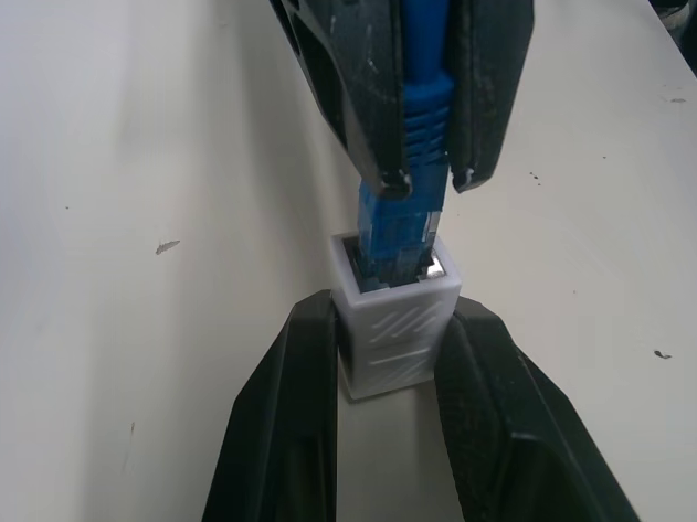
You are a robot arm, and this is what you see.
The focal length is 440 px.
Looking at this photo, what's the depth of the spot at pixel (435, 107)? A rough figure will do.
0.06 m
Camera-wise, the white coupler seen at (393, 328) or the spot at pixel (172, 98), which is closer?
The white coupler seen at (393, 328)
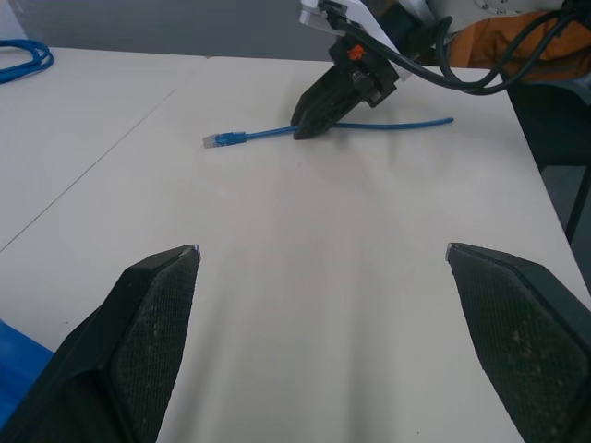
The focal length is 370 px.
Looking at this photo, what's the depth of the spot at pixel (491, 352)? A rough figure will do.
0.08 m
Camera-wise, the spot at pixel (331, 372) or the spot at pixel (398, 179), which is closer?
The spot at pixel (331, 372)
